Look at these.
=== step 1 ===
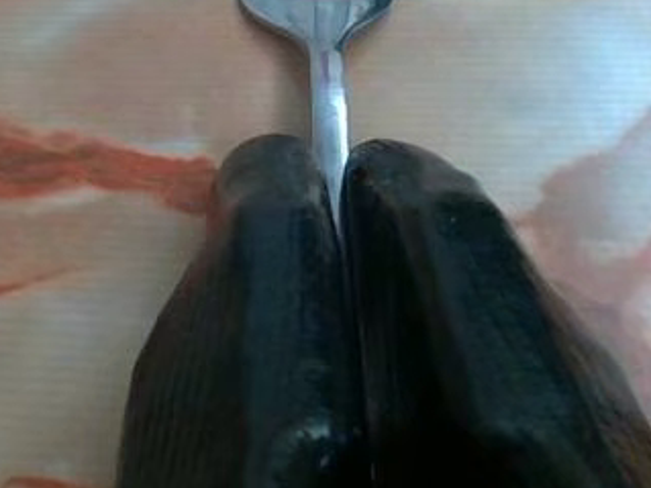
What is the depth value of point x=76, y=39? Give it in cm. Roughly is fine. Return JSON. {"result_cm": 12}
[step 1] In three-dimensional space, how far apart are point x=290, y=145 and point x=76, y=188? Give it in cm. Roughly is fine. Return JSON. {"result_cm": 3}
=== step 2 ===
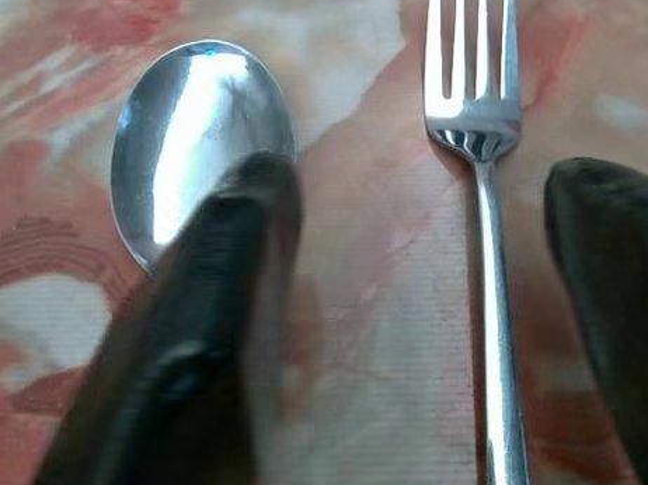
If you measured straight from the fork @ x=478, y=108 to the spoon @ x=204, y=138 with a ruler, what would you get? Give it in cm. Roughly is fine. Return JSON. {"result_cm": 7}
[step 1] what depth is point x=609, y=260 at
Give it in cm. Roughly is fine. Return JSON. {"result_cm": 11}
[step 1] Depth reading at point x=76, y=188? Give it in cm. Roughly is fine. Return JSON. {"result_cm": 11}
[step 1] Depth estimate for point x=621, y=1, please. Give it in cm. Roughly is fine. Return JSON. {"result_cm": 12}
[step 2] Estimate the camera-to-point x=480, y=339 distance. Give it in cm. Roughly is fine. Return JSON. {"result_cm": 11}
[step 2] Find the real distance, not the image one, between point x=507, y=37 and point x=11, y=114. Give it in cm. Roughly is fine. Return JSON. {"result_cm": 13}
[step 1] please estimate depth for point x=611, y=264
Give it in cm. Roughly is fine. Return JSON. {"result_cm": 11}
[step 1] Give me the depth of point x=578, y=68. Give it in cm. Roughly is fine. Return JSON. {"result_cm": 12}
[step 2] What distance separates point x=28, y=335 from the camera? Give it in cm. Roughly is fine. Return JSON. {"result_cm": 12}
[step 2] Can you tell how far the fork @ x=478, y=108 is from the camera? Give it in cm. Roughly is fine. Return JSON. {"result_cm": 13}
